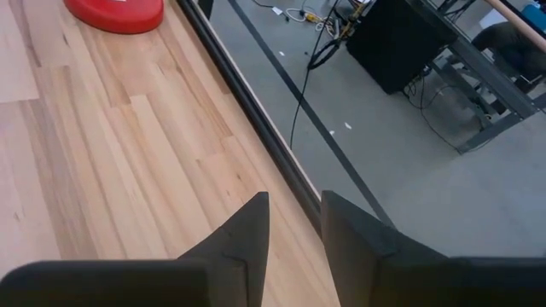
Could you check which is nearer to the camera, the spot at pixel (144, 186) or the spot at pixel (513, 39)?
the spot at pixel (144, 186)

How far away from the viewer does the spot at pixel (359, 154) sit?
180 cm

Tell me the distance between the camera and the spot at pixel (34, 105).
33 cm

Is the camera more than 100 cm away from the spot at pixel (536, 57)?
yes

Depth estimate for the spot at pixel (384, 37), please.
215 cm

